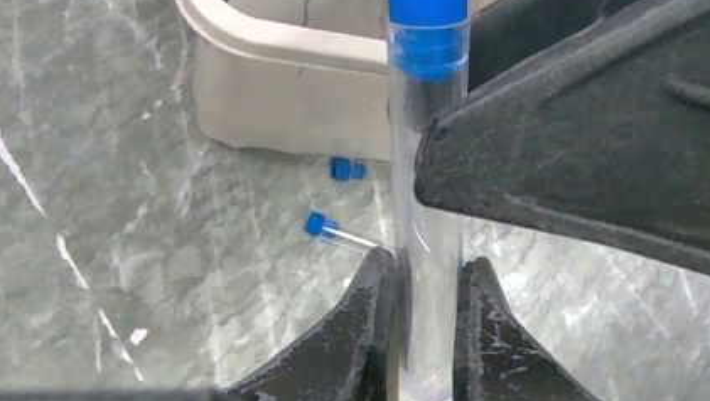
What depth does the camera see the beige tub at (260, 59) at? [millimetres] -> 317 mm
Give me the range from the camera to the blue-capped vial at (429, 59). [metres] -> 0.099 m
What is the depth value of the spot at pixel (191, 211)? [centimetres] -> 40.8 cm
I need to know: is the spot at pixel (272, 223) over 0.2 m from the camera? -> yes
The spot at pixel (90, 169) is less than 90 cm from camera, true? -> yes
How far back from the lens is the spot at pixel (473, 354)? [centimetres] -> 9.1 cm
